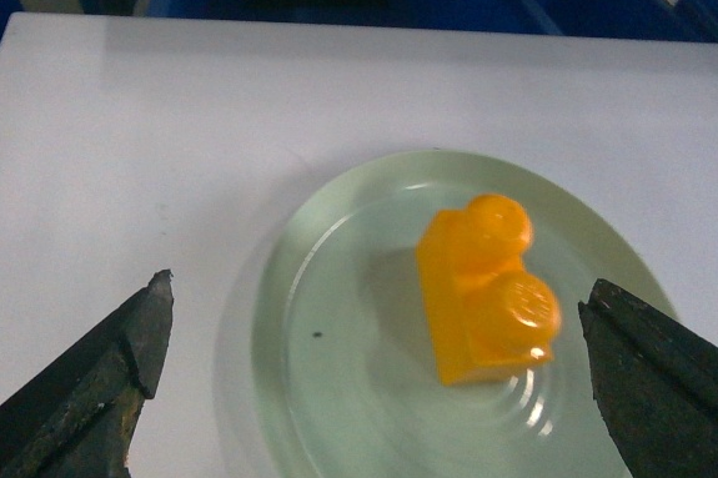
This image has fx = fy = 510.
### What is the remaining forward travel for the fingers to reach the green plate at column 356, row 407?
1.8 inches

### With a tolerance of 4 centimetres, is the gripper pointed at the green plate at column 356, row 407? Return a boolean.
false

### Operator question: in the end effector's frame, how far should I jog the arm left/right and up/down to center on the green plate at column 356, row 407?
right 0.1 inches; down 3.7 inches

